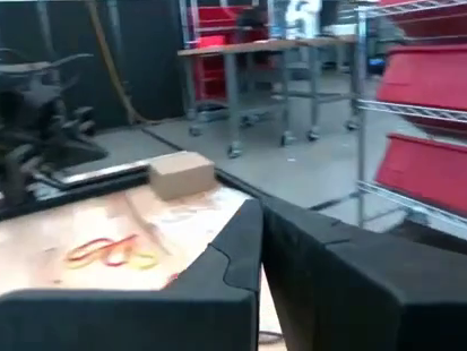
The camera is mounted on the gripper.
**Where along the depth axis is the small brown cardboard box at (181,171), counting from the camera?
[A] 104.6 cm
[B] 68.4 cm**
B

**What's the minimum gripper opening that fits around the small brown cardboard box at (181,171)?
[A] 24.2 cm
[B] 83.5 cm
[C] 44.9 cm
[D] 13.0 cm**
D

